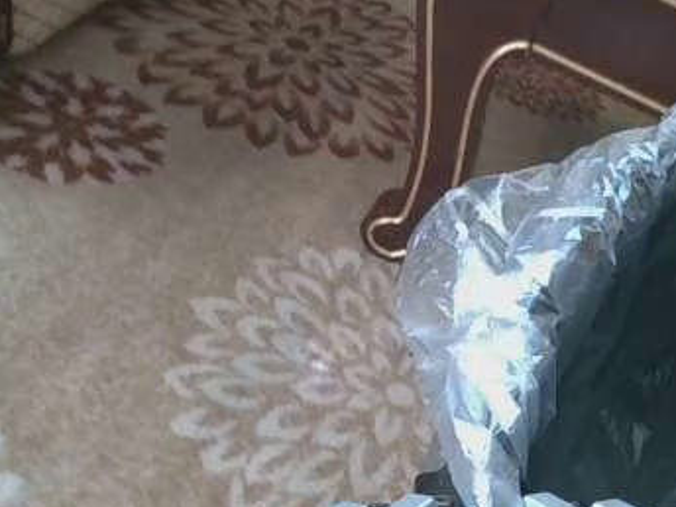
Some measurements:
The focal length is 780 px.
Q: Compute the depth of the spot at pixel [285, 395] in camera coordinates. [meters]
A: 0.754 m
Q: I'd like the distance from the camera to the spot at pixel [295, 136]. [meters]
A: 1.077 m
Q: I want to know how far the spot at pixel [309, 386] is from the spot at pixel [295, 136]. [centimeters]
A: 42.3 cm
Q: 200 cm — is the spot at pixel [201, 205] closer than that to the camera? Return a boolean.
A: true
